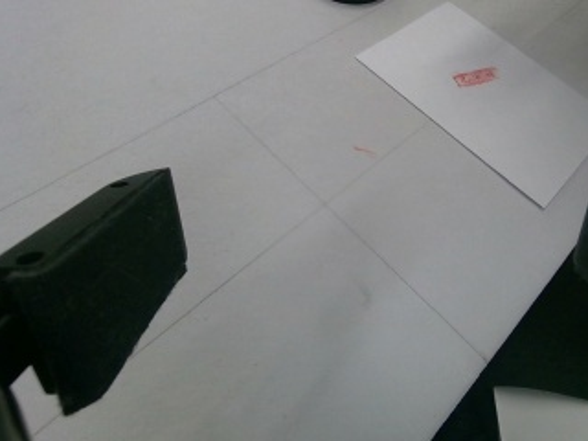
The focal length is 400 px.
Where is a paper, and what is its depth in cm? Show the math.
Position in the image: (506, 107)
Edge pixels: (406, 25), (580, 164)
Span in the image = sqrt((580 - 406)^2 + (164 - 25)^2) = 223 px
Actual span: about 14.9 cm
Depth = focal length * actual span / span in the image = 400 * 14.9 / 223 = 26.7 cm
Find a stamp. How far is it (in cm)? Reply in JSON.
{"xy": [478, 78], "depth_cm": 26.5}
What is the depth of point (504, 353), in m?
0.199
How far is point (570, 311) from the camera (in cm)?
21.5
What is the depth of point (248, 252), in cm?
18.5
